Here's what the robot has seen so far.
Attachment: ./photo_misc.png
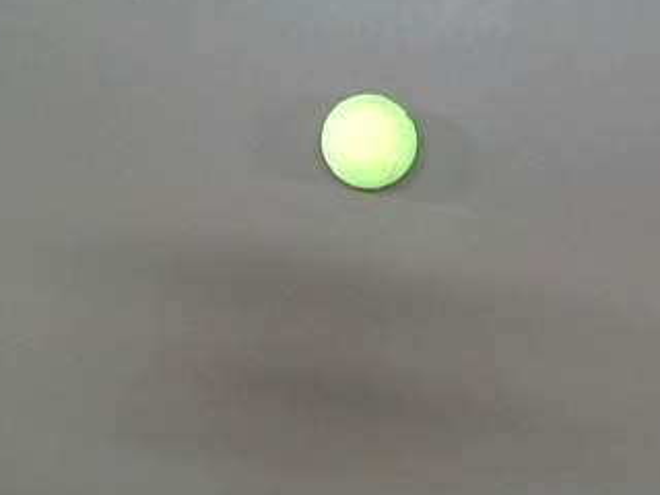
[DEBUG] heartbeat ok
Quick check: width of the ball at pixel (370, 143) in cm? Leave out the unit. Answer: 6.7
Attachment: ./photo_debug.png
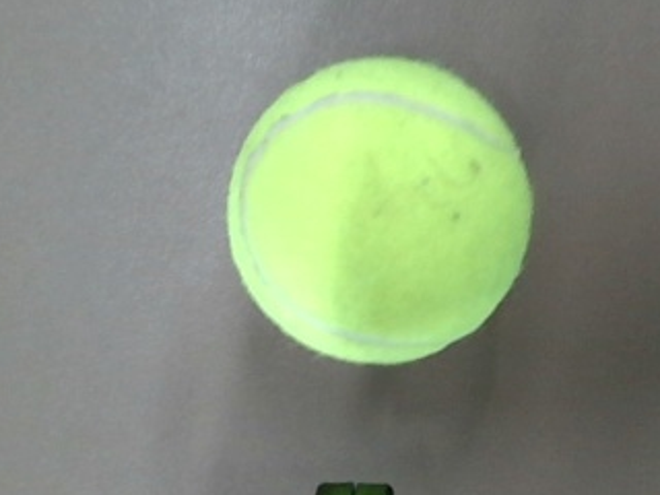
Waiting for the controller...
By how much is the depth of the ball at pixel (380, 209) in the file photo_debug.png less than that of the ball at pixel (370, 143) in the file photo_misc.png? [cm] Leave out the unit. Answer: 38.7
